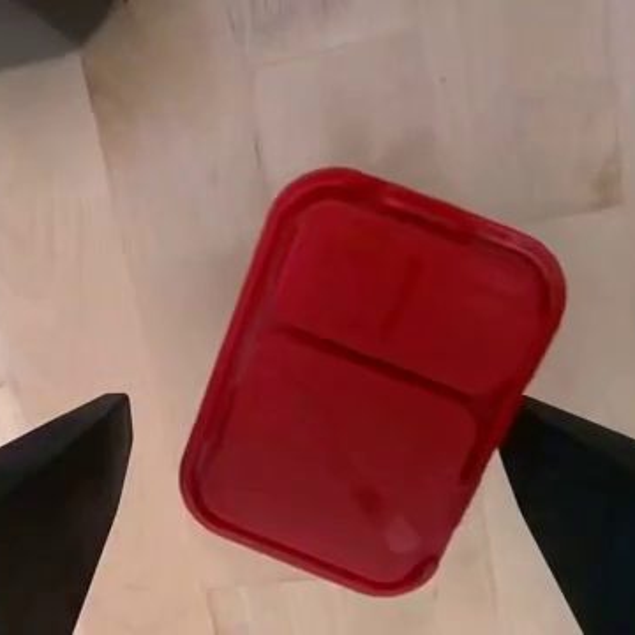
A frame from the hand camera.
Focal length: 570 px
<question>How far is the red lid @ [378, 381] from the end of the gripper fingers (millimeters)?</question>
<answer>20 mm</answer>
